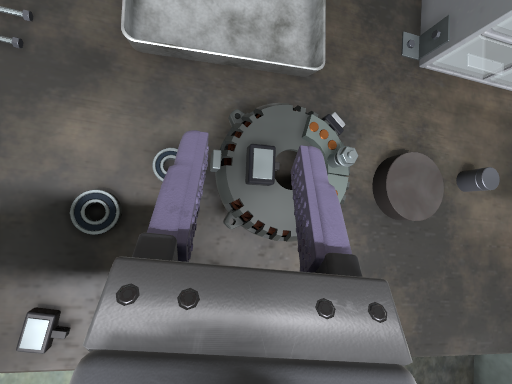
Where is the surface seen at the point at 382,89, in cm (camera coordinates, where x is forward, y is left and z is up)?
(35.7, -15.7, 12.7)

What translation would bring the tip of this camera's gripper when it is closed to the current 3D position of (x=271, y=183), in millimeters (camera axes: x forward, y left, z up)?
(101, -14, -11)

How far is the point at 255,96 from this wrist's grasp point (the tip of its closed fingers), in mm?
204

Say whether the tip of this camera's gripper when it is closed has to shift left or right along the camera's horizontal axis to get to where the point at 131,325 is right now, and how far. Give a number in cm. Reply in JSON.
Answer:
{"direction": "left", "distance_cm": 2.4}

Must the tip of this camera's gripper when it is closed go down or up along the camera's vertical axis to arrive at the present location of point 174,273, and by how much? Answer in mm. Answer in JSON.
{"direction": "down", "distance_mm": 37}

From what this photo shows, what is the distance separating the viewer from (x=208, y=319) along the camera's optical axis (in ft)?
0.202

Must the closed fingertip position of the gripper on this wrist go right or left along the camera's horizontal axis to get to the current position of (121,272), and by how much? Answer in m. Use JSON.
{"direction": "left", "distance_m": 0.029}

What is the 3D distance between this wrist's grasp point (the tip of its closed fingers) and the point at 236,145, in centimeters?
11.5

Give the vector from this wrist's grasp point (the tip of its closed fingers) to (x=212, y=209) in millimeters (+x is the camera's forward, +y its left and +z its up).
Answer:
(165, 43, -35)

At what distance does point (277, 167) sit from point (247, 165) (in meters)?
0.025

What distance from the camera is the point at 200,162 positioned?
0.353ft

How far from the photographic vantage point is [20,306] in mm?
247

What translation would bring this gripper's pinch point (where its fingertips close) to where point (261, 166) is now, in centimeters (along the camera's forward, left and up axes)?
(9.8, -0.6, 0.3)

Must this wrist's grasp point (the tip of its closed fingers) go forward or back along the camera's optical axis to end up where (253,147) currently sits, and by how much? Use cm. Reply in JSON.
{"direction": "forward", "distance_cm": 9.9}

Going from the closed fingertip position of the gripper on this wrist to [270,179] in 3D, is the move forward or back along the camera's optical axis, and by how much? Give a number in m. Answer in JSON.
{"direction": "forward", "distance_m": 0.101}

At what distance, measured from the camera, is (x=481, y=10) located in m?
0.298

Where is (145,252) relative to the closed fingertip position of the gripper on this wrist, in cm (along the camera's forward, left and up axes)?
(-5.2, 2.8, -3.4)

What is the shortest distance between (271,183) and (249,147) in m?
0.034

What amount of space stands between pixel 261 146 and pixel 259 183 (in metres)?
0.030

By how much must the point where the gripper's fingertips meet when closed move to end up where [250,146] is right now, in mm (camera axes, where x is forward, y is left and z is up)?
(99, 3, 19)
